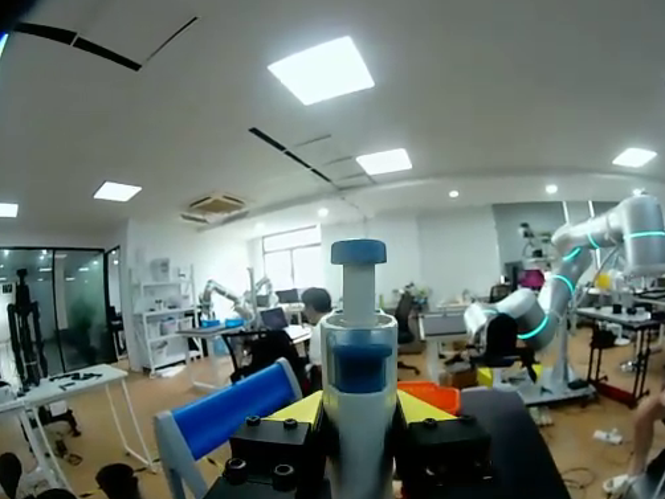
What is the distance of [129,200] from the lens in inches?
130.26

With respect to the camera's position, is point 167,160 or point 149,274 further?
point 149,274

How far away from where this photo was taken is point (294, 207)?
4.72 metres

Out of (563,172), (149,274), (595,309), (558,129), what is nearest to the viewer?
(595,309)

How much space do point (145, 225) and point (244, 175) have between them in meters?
2.44

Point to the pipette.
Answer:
(358, 381)

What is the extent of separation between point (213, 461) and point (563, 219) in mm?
6736

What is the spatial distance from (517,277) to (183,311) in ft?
20.20

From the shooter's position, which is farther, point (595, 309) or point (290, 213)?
point (290, 213)

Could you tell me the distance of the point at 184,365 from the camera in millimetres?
3980

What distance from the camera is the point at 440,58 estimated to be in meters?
1.57

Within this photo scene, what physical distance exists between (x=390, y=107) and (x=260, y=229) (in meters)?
4.32

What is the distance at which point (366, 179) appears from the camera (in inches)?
159.28

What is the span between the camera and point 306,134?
2664 millimetres

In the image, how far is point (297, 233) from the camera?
631.2 centimetres

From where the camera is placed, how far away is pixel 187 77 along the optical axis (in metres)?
1.53

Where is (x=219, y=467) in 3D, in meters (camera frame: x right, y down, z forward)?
(-0.814, 1.414, 1.350)

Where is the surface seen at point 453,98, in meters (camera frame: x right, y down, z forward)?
(1.005, -1.367, 2.049)
